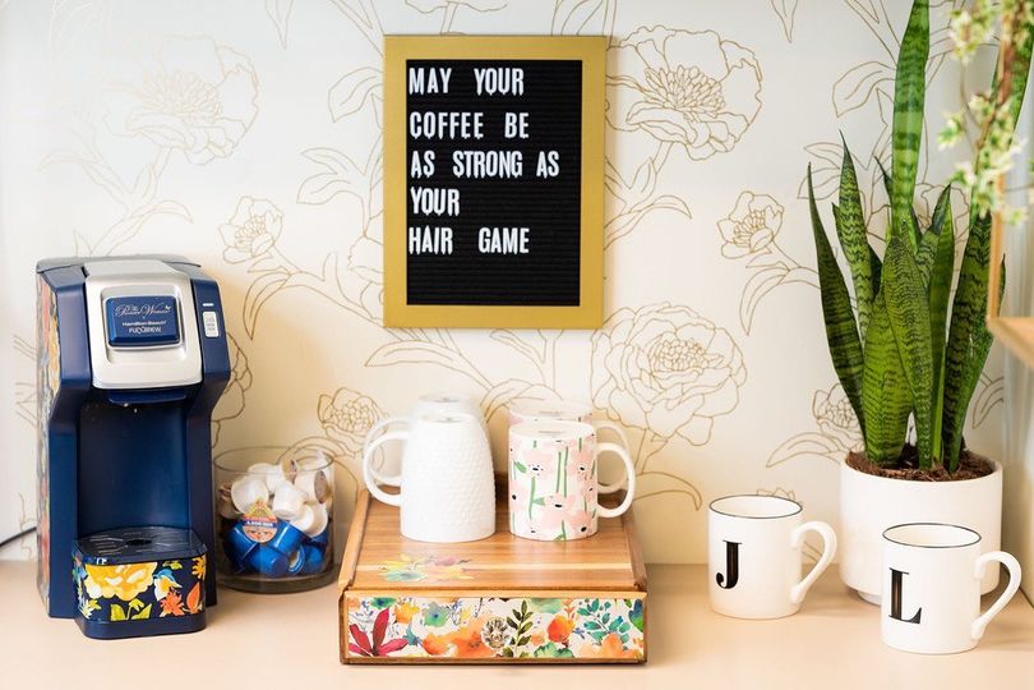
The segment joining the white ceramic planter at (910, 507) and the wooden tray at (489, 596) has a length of 0.37 meters.
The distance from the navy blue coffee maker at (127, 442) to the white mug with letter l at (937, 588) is 0.68 meters.
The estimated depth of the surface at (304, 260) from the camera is 1.83 meters.
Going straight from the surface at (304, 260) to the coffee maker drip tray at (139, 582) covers 0.34 meters.
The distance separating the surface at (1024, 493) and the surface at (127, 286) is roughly 0.78 meters.
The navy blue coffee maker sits 1.72 meters from the camera.
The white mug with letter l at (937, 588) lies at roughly 1.63 meters from the camera.
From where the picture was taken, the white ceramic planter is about 1.69 meters away.
